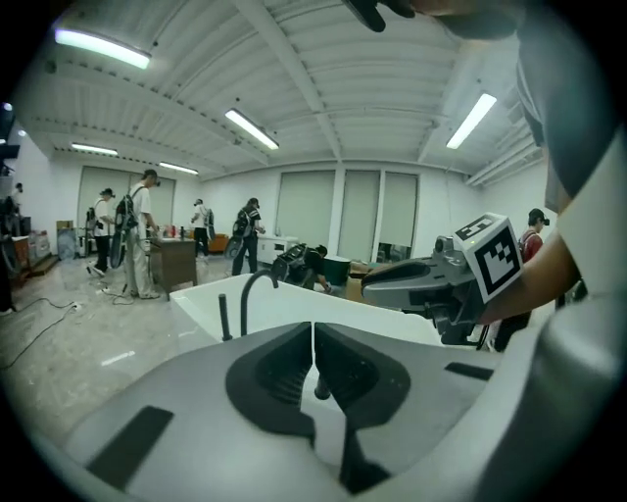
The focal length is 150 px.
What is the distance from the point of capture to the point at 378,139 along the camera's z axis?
240.2 cm

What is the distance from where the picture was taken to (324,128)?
210.4 cm

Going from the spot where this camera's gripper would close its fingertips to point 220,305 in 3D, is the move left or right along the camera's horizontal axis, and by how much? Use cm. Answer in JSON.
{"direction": "left", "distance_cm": 34.0}

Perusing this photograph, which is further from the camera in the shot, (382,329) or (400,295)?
(382,329)

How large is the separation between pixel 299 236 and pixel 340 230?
1.14 metres

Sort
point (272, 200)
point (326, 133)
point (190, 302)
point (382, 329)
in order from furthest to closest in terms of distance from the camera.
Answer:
point (272, 200), point (326, 133), point (382, 329), point (190, 302)

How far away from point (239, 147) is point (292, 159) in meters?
1.38

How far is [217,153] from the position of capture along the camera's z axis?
3345mm

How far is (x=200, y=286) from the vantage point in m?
0.89

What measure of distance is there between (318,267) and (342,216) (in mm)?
1923

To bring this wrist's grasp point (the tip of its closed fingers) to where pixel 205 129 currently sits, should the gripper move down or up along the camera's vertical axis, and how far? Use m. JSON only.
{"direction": "up", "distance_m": 2.332}

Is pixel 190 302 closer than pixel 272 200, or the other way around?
pixel 190 302

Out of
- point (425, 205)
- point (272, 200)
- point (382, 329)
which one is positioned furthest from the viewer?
point (272, 200)

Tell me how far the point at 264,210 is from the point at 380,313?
4.18 metres

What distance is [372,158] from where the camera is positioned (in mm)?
2867

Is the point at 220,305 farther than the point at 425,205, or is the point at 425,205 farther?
the point at 425,205

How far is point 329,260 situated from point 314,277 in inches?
29.75

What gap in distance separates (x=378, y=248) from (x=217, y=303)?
3.32 metres

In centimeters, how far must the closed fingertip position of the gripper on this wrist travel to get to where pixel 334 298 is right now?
96.6

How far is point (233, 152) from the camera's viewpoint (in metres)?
3.38

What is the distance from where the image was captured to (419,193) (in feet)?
8.98

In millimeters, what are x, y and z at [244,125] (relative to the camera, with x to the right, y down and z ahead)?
(-1047, -1991, 1800)

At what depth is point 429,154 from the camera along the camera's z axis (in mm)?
2323

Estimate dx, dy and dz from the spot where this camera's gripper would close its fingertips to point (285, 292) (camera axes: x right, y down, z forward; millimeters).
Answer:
(-214, 282, 1058)

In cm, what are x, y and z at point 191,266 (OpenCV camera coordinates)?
(-171.2, 21.3, 178.9)

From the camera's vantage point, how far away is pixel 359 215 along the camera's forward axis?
11.236 feet

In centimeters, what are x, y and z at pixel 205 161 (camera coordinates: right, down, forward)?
(-329.9, -281.5, 363.1)
